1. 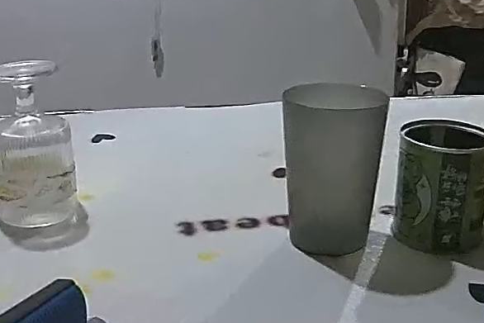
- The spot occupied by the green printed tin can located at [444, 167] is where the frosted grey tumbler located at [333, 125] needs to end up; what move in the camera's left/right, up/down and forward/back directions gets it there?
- Right 8.0cm, down 2.8cm, forward 2.0cm.
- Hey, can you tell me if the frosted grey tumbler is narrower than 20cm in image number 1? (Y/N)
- Y.
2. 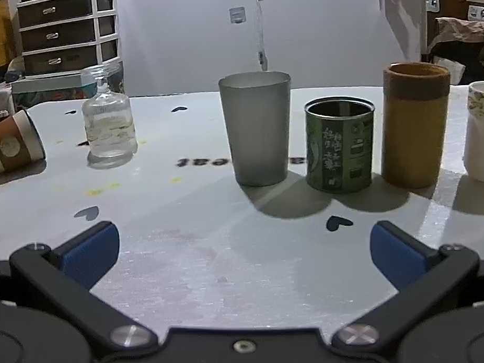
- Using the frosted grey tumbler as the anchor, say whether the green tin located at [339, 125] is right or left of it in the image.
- Right.
